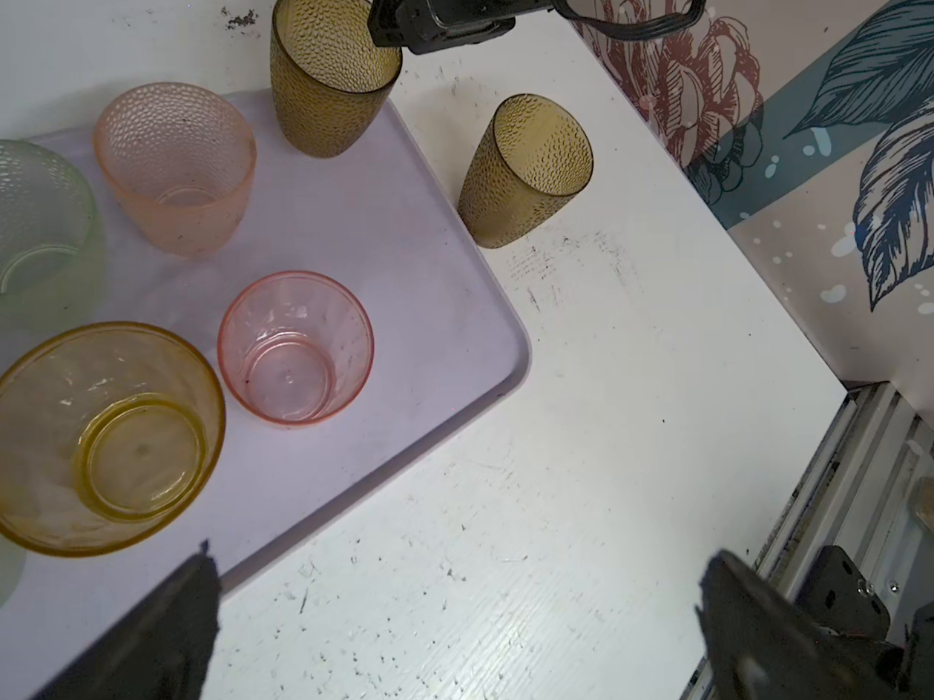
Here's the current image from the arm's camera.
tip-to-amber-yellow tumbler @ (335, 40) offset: 0.074 m to the left, 0.077 m up and 0.290 m forward
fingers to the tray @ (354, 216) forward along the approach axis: 0.293 m
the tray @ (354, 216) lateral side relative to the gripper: Left
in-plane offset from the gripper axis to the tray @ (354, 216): 0.073 m to the left and 0.033 m down
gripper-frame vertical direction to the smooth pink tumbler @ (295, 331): Down
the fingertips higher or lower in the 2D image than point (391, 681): Higher
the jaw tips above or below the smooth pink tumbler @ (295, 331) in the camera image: Below
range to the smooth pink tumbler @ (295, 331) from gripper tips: 0.246 m
